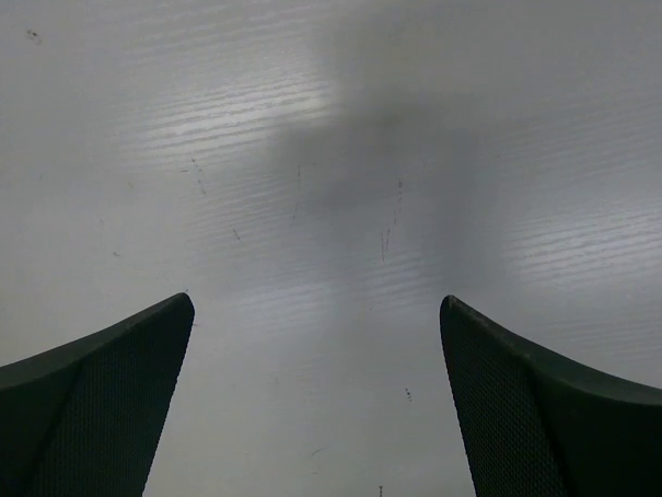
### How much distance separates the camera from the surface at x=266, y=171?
22.5 centimeters from the camera.

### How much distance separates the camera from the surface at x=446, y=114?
21.1 centimeters from the camera.

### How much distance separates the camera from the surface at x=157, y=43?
20.5 centimeters from the camera.

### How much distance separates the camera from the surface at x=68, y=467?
8.0 centimeters from the camera.

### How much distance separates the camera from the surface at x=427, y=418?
28.0 centimeters from the camera.

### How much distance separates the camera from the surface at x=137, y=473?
10.7 centimeters from the camera.

